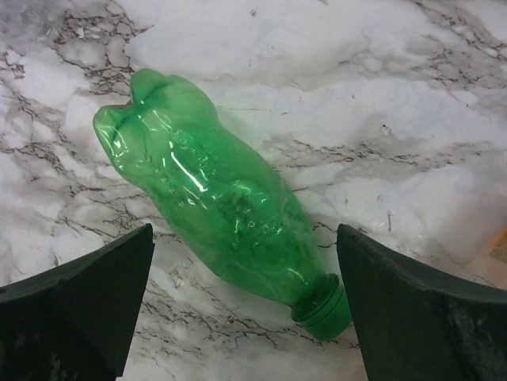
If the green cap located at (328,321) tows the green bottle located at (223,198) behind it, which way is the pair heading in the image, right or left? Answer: Right
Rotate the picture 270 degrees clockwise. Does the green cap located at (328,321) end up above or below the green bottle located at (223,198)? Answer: Above
